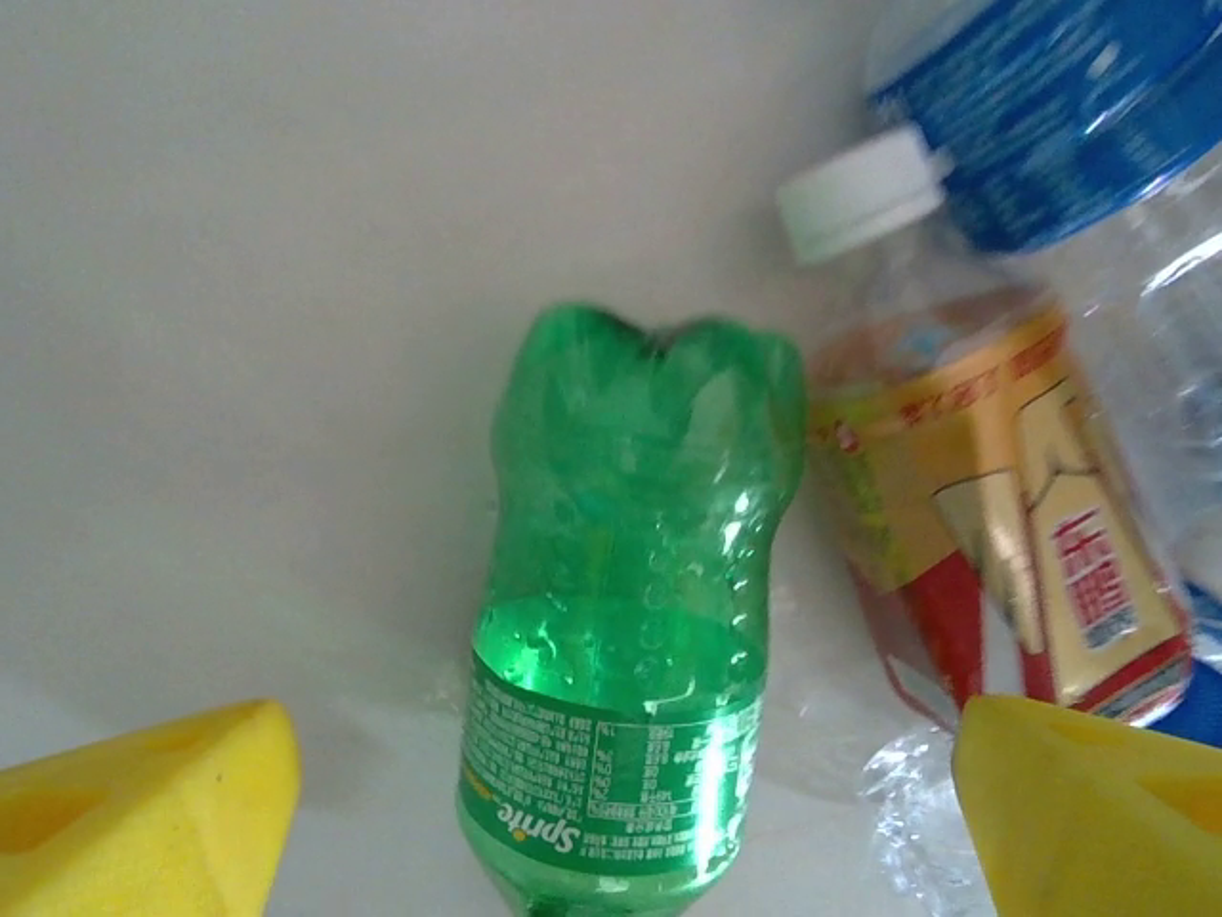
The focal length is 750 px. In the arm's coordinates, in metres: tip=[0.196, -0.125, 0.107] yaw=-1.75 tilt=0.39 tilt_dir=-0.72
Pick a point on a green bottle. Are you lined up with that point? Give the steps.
Green bottle: pixel (646, 449)
Spot straight below the gripper: (577, 634)
Error right in the image ≈ 0.013 m
Error up in the image ≈ 0.032 m
Image right, in the arm's axes = (cos(yaw), sin(yaw)) = (cos(-1.75), sin(-1.75)) = (-0.178, -0.984)
Image up, in the arm's axes = (-sin(yaw), cos(yaw)) = (0.984, -0.178)
Move = error right · image right + error up · image up = 0.013 · (-0.178, -0.984) + 0.032 · (0.984, -0.178) = (0.029, -0.018) m
Target = tip + move = (0.196, -0.125) + (0.029, -0.018) = (0.225, -0.143) m
Distance to move = √(0.029² + (-0.018)²) = 0.034 m
Lined up (within 0.02 m)? 0.034 ≥ 0.02, so no
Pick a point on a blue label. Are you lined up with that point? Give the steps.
Blue label: pixel (1058, 106)
Spot straight below the gripper: (577, 634)
Error right in the image ≈ 0.088 m
Error up in the image ≈ 0.091 m
Image right, in the arm's axes = (cos(yaw), sin(yaw)) = (cos(-1.75), sin(-1.75)) = (-0.178, -0.984)
Image up, in the arm's axes = (-sin(yaw), cos(yaw)) = (0.984, -0.178)
Move = error right · image right + error up · image up = 0.088 · (-0.178, -0.984) + 0.091 · (0.984, -0.178) = (0.074, -0.103) m
Target = tip + move = (0.196, -0.125) + (0.074, -0.103) = (0.270, -0.228) m
Distance to move = √(0.074² + (-0.103)²) = 0.127 m
Lined up (within 0.02 m)? 0.127 ≥ 0.02, so no
